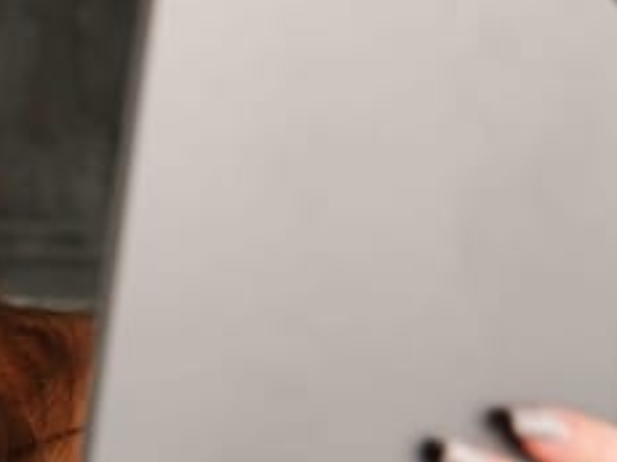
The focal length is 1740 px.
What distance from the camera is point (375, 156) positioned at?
20.0 inches

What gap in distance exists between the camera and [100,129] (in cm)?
187

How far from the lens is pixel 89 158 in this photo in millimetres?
1863

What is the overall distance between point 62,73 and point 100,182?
4.9 inches

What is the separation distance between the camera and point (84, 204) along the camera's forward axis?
187 cm

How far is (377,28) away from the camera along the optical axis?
501mm

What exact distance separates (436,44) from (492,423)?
13cm

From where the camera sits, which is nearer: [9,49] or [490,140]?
[490,140]

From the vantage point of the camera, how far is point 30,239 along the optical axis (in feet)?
6.11

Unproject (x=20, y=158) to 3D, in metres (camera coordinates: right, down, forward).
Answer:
(-0.31, -0.08, 1.86)

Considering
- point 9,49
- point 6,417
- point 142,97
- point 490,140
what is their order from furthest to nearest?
point 9,49
point 6,417
point 490,140
point 142,97

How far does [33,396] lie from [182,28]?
0.54 m

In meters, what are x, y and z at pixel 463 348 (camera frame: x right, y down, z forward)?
(0.05, 0.04, 0.55)

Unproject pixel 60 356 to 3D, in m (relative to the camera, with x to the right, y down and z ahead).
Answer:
(-0.14, 0.07, 0.99)

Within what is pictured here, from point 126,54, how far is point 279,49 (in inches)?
54.5

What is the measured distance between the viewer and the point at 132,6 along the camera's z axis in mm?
1882

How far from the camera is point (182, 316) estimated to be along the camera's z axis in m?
0.47

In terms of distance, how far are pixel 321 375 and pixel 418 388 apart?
0.14 ft

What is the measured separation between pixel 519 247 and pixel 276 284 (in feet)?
0.34

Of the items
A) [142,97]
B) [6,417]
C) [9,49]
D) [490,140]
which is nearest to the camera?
[142,97]

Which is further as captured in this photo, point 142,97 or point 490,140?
point 490,140

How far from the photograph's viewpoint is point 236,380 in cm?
49
